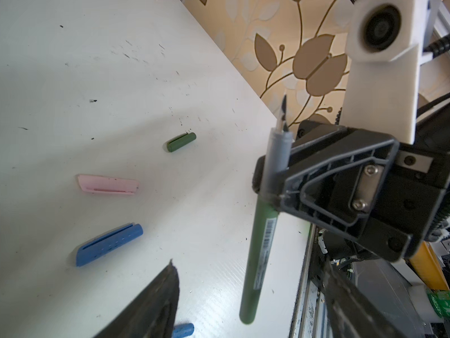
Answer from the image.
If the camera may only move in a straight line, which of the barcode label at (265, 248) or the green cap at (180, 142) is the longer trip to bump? The green cap.
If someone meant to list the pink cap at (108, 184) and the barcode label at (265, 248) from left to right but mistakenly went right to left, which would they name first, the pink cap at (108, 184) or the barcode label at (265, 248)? The barcode label.
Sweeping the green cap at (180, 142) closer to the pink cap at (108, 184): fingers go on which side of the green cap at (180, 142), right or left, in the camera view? Right.
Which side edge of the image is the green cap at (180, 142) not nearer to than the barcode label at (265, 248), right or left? Right.
